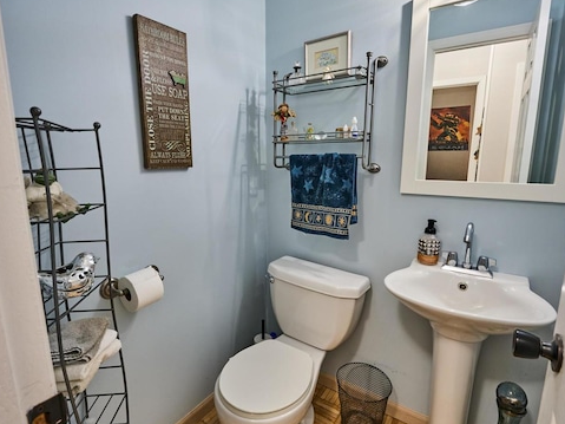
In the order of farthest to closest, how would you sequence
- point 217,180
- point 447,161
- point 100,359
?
point 217,180 → point 447,161 → point 100,359

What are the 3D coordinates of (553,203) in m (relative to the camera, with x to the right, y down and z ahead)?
(0.99, -0.03, 1.11)

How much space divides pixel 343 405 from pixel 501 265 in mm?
1034

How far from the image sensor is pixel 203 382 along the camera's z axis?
1.59 meters

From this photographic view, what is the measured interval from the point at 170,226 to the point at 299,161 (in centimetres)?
70

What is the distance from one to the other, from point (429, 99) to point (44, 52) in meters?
1.42

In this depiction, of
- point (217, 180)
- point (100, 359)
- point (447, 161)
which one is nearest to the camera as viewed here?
point (100, 359)

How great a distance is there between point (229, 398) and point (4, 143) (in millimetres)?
1129

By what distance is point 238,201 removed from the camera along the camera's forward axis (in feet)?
5.54

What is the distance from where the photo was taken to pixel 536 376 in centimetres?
122

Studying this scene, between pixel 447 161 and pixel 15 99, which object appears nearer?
pixel 15 99

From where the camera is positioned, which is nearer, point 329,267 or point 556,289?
point 556,289

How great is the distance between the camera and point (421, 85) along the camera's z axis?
1.30 metres

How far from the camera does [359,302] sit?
1.48 metres

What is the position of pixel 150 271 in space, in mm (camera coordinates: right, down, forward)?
(-519, 232, 1172)

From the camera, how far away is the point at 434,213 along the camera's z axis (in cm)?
135

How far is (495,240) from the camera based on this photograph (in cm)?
123

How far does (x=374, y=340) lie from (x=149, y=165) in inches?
54.7

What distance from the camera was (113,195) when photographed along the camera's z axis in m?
1.12

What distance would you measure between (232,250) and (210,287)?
234 mm

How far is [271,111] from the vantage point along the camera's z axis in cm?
178

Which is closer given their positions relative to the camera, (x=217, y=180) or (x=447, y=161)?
(x=447, y=161)

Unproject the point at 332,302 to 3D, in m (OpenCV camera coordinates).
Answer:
(0.24, 0.44, 1.44)
